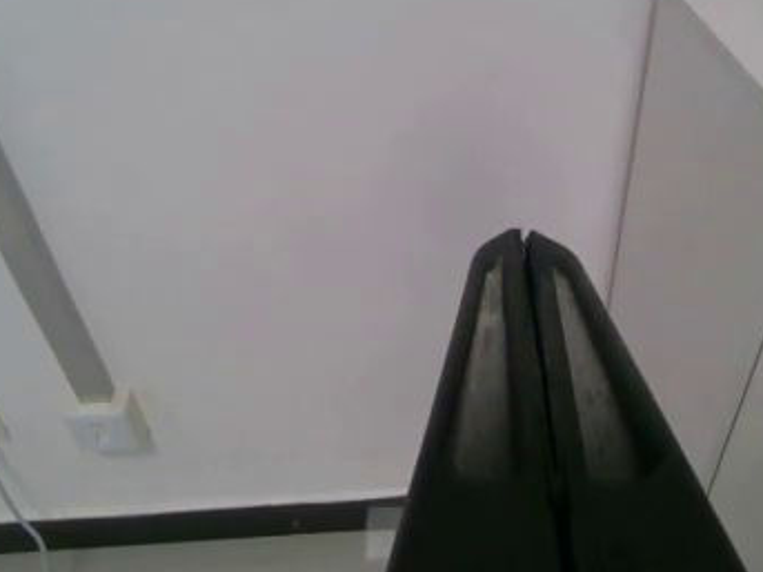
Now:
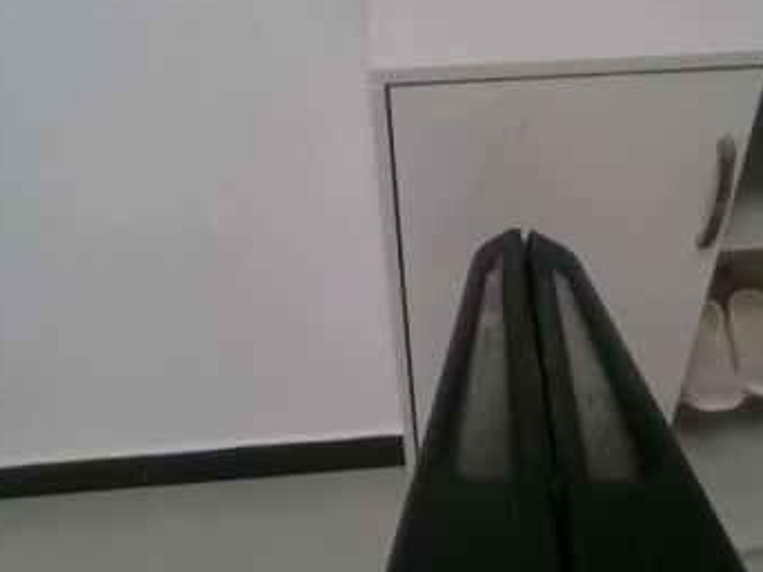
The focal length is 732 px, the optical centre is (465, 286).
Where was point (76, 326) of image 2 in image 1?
[258, 374]
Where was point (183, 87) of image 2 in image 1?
[421, 129]
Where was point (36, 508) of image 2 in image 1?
[186, 554]
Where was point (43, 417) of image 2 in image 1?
[205, 464]
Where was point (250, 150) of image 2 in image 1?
[480, 195]
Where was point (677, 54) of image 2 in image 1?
out of view
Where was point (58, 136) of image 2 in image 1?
[277, 181]
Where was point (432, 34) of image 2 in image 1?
out of view
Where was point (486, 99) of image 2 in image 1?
out of view
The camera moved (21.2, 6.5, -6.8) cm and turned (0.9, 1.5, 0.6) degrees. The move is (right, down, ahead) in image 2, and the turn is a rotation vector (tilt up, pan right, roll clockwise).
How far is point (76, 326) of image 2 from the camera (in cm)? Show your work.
In image 1: (258, 374)
Lens distortion: small
With the camera's turn undone = (258, 374) rotated by (-0.9, -1.5, -0.6) degrees = (238, 389)
Parallax in x = 238 - 76 = 162 px
Pixels from centre = 238 - 465 = -227 px
Depth = (focal length × move right - pixels from centre × move ahead) / parallax = (732 × 21.2 - (-227) × (-6.8)) / 162 = (15518.4 - 1543.6) / 162 = 13974.8 / 162 = 86.3 cm
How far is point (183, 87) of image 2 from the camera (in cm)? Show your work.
In image 1: (421, 129)
Lens distortion: small
With the camera's turn undone = (421, 129) rotated by (-0.9, -1.5, -0.6) degrees = (400, 141)
Parallax in x = 400 - 183 = 217 px
Pixels from centre = 400 - 465 = -65 px
Depth = (focal length × move right - pixels from centre × move ahead) / parallax = (732 × 21.2 - (-65) × (-6.8)) / 217 = (15518.4 - 442) / 217 = 15076.4 / 217 = 69.5 cm
